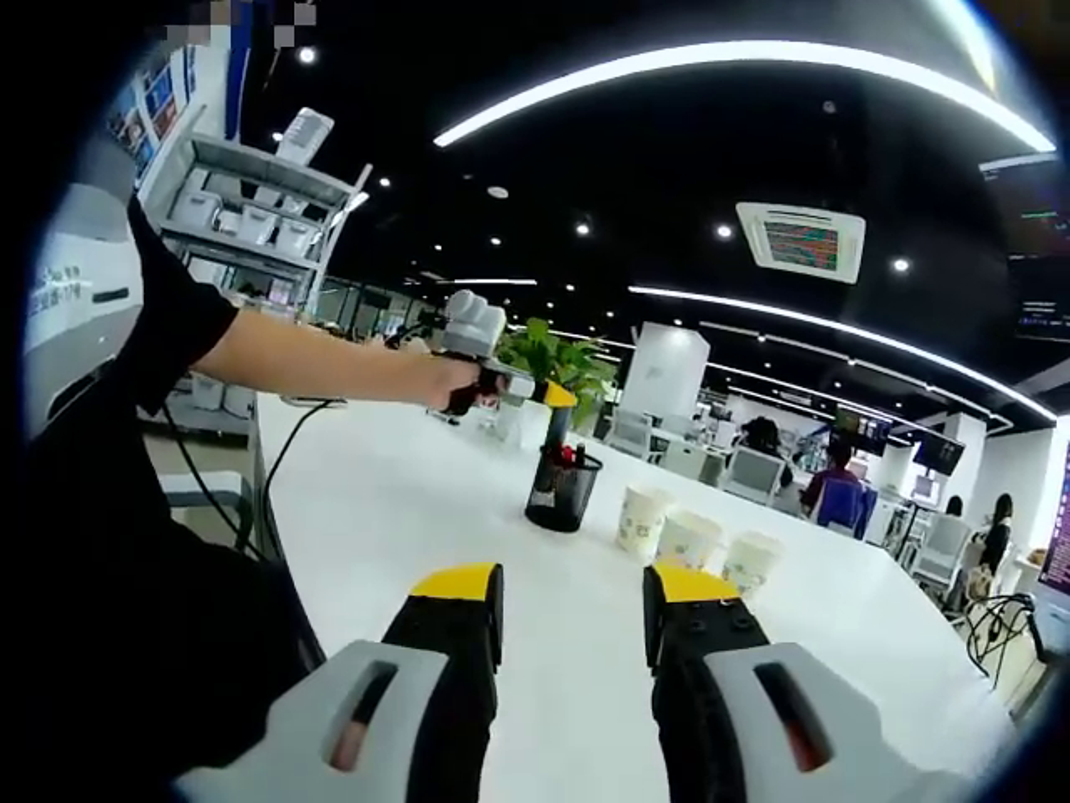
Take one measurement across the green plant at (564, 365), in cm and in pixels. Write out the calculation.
True span ~ 26.8 cm
Edges: (524, 330), (600, 397)
Span in pixels = sqrt((600 - 524)**2 + (397 - 330)**2) = 101 px
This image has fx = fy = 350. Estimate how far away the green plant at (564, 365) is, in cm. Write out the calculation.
Depth = focal length * true span / span in pixels = 350 * 26.8 / 101 = 92.9 cm
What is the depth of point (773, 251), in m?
2.30
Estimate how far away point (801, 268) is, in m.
2.31
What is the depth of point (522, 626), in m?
0.24
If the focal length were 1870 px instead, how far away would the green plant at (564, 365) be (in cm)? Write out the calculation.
Depth = focal length * true span / span in pixels = 1870 * 26.8 / 101 = 496.2 cm
